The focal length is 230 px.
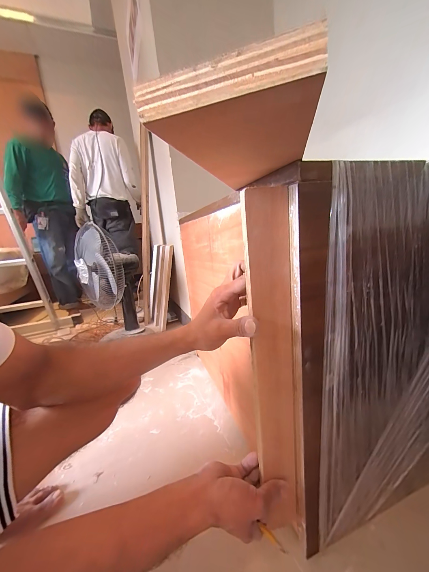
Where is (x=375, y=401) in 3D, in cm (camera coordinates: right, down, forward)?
(24.7, 17.7, 35.1)

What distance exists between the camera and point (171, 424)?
2.204ft

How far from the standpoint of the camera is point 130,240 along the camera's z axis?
1890mm

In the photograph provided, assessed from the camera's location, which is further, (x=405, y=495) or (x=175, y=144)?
(x=405, y=495)

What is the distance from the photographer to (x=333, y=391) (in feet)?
1.027

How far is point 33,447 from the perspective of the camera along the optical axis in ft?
1.120

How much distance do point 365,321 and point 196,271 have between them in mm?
526

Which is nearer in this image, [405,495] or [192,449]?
[405,495]

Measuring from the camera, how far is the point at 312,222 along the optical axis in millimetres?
256

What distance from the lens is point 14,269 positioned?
72.72 inches

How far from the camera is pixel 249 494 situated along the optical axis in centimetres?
29.9

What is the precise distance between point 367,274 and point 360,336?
0.086 meters

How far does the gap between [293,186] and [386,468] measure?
1.583 ft

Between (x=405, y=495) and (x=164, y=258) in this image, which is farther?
(x=164, y=258)

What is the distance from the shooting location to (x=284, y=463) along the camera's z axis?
32.9cm

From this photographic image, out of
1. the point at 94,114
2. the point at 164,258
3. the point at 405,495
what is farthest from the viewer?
the point at 94,114

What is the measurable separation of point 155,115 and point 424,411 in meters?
0.570

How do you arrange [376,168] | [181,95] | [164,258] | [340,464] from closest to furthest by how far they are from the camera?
[181,95], [376,168], [340,464], [164,258]

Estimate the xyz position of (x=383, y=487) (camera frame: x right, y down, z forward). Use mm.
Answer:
(292, 347, 395)

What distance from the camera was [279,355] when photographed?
29.3 centimetres

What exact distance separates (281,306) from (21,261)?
1529mm

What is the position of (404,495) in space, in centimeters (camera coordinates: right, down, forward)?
(35.3, 38.9, 42.4)

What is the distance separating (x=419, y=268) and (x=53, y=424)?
1.937 feet
